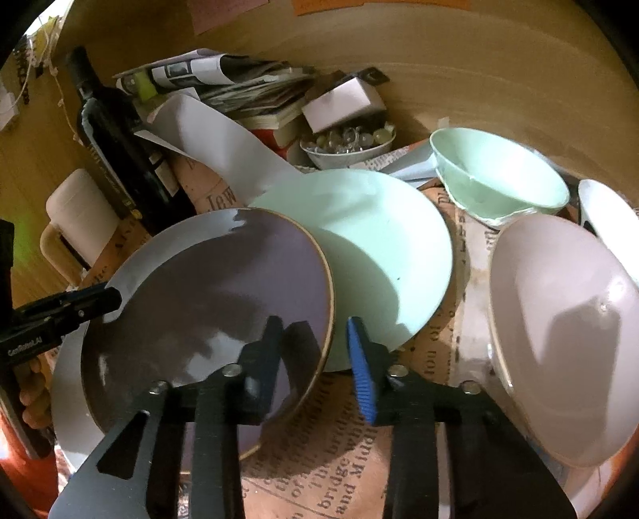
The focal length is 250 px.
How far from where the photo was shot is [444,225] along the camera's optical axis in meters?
0.15

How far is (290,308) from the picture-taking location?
134 millimetres

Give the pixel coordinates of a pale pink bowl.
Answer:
(559, 339)

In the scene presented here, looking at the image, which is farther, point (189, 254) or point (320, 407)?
point (189, 254)

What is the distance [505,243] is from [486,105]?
0.639 ft

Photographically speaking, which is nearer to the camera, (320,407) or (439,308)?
(320,407)

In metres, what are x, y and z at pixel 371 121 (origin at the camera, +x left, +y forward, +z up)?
(-0.061, 0.218, 0.147)

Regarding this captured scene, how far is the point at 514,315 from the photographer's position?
10.4 centimetres

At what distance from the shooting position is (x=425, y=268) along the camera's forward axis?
14.8cm

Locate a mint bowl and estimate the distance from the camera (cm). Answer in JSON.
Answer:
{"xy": [499, 176], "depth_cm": 18.3}

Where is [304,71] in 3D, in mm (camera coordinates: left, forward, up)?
(9, 218, 220)

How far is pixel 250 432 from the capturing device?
3.19 inches

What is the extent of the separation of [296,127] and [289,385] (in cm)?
24.0

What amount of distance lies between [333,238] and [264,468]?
16.6cm

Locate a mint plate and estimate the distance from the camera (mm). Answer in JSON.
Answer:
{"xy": [380, 248], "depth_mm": 176}

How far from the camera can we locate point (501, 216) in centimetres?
13.5

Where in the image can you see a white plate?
[66, 379]

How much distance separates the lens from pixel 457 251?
0.520 feet

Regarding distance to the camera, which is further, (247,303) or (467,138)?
(467,138)

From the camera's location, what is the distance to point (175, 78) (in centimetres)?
17.9

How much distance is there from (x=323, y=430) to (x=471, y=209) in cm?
18.4
